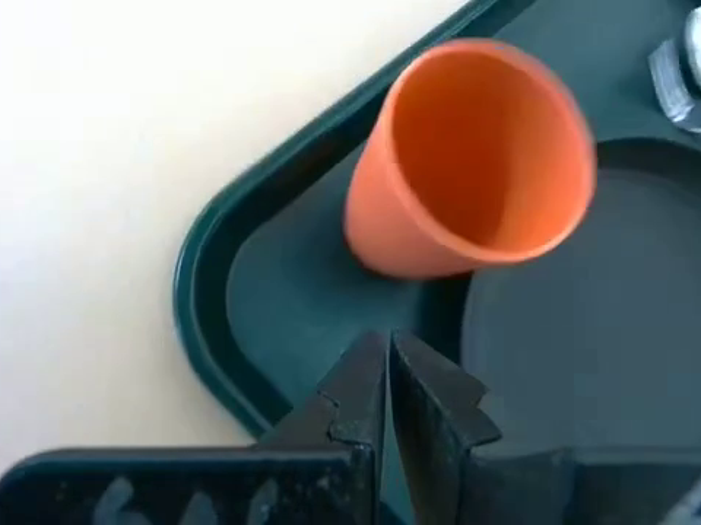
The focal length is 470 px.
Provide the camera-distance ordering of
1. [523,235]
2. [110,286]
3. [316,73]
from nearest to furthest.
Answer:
1. [523,235]
2. [110,286]
3. [316,73]

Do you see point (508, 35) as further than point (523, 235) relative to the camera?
Yes

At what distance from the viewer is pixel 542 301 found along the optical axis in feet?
0.913

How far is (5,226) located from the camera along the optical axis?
0.218 m

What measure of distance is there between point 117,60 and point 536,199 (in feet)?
0.728

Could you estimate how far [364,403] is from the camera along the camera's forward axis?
0.228 ft

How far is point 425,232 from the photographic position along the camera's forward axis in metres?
0.158

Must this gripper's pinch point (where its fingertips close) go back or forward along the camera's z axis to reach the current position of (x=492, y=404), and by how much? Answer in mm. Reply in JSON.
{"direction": "back", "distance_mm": 39}

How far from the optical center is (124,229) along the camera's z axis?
0.232 m

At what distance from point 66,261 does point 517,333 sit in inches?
9.41

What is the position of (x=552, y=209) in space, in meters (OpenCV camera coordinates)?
(0.078, -0.020, 0.182)

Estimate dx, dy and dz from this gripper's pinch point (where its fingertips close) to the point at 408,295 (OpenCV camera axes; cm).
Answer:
(2.3, -0.2, 15.0)

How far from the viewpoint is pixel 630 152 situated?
30.7cm

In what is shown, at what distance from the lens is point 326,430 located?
0.061m

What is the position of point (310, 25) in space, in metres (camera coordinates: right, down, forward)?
(-0.024, -0.141, 0.281)

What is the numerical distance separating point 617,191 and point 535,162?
0.150 metres

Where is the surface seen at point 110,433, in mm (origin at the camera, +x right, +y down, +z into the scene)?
(-110, 78, 212)

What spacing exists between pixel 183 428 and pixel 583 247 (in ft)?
0.821

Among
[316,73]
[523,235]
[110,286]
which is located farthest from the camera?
[316,73]

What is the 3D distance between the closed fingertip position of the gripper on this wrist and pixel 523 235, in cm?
10.5

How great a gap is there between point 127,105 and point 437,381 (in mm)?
235

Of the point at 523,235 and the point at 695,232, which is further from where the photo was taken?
the point at 695,232

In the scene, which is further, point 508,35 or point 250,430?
point 508,35

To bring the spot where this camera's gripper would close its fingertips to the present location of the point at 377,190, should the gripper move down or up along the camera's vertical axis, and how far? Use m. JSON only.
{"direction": "up", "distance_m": 0.047}

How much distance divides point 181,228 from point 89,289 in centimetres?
5.2

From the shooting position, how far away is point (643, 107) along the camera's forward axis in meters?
0.333

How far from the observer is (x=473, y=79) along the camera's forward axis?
0.601 feet
